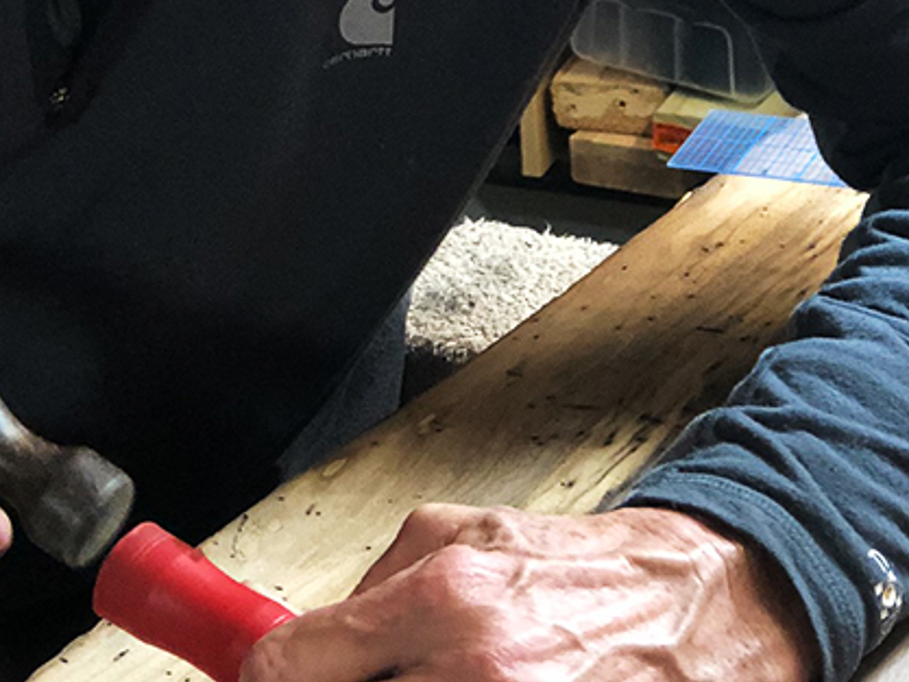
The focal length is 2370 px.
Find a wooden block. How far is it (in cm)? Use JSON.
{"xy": [626, 166], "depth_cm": 183.3}
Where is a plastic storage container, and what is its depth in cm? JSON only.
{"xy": [672, 31], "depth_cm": 172.7}
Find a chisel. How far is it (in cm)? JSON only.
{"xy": [243, 615], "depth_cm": 80.6}
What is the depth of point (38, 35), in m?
0.90
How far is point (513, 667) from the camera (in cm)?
76.9
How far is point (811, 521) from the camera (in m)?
0.81
